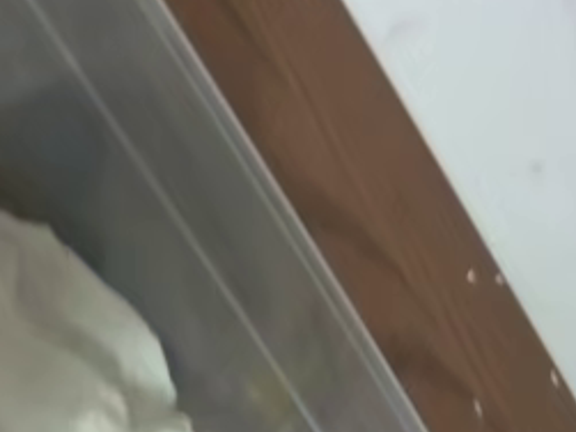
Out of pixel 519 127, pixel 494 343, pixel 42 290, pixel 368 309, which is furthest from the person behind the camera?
pixel 494 343

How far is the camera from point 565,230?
1.329 ft

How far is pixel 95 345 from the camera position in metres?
0.207

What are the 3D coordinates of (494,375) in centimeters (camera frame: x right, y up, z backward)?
(10.7, -8.6, -41.5)

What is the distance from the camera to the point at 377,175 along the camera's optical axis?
38.0 cm

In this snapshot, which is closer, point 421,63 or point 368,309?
point 368,309

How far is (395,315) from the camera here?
0.368 meters

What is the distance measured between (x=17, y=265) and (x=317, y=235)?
0.165m

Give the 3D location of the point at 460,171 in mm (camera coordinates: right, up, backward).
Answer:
(87, 22, -414)

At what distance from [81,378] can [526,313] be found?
1.028 ft

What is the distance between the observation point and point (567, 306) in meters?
0.430

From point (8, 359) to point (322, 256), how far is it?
0.589 ft

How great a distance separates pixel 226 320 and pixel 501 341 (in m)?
0.246

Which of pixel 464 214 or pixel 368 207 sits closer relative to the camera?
pixel 368 207

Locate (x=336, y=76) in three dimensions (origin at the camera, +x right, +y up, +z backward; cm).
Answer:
(2.1, 6.5, -37.3)

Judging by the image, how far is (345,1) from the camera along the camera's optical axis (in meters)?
0.390

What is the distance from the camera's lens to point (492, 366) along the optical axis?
0.415 m

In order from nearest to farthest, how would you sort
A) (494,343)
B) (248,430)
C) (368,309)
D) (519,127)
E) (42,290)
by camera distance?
(42,290) < (248,430) < (368,309) < (519,127) < (494,343)

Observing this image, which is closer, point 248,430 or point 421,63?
point 248,430

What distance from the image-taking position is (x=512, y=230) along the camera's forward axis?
42.0 cm

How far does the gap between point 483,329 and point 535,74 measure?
0.132 metres

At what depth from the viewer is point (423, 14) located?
375 mm

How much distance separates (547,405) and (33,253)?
1.103 ft
